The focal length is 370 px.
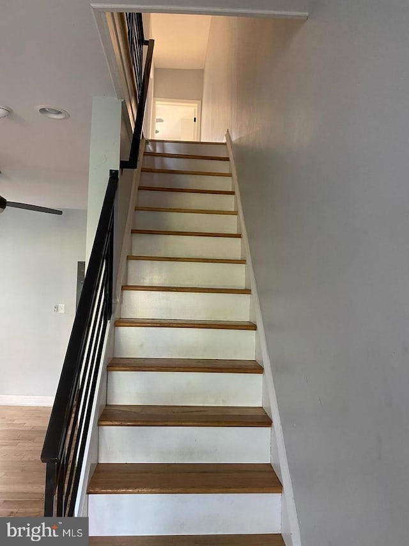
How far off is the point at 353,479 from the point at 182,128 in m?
7.36

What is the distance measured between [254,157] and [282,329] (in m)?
1.28

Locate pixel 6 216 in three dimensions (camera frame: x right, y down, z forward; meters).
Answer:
(-2.54, -0.73, 4.68)

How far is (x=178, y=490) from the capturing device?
1.42 m

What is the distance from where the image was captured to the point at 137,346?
6.54ft

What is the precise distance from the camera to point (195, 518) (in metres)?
1.43

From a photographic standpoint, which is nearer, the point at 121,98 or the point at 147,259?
the point at 121,98

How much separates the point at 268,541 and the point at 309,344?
79 centimetres

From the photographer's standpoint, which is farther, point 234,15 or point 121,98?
point 121,98

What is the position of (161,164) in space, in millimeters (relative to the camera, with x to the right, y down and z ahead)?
(-416, -1048, 3521)

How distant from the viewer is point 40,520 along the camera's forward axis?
3.32ft

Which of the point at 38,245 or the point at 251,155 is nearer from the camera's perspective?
the point at 251,155

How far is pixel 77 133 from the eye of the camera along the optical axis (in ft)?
7.48

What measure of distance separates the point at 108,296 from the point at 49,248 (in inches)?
128

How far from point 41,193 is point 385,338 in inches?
157

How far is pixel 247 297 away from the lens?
2.30 meters

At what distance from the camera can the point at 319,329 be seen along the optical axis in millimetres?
1206

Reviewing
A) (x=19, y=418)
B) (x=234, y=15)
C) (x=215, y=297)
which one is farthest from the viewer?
(x=19, y=418)

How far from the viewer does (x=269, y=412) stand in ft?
5.63

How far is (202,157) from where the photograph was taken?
11.4ft

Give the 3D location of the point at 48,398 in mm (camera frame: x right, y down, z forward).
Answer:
(-1968, 1584, 4617)

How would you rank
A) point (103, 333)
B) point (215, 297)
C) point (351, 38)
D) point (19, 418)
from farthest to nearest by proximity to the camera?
1. point (19, 418)
2. point (215, 297)
3. point (103, 333)
4. point (351, 38)

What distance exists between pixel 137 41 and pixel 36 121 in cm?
99
